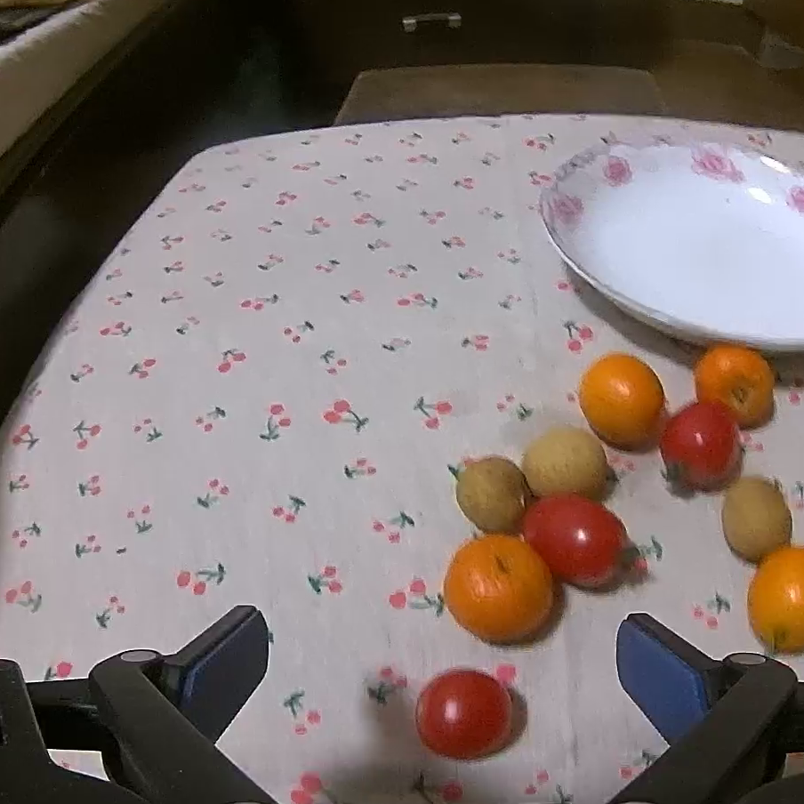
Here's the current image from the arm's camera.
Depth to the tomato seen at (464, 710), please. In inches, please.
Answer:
7
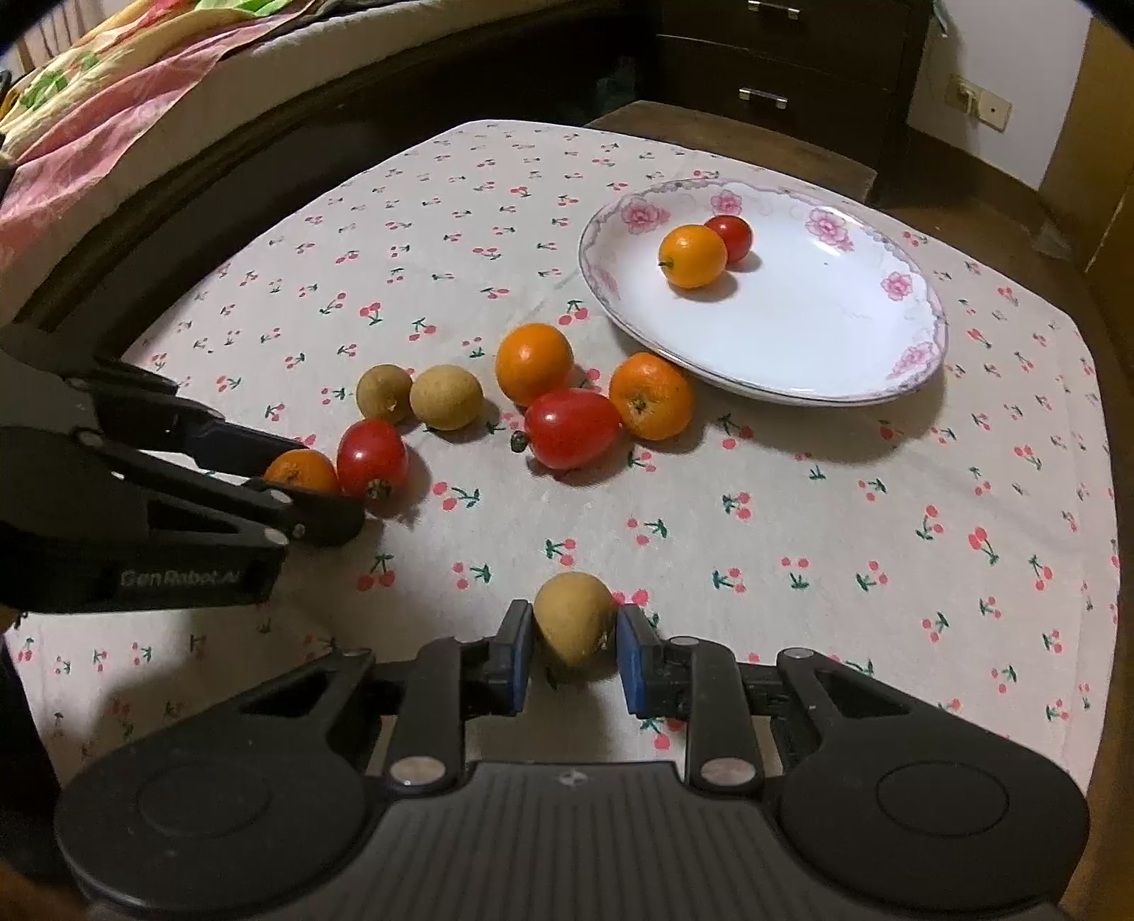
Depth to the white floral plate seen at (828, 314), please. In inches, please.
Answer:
10
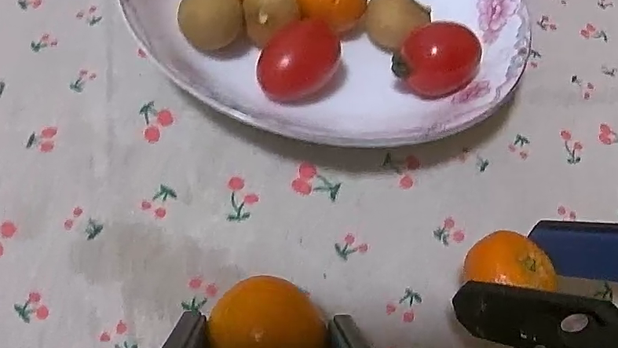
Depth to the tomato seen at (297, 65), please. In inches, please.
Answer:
9
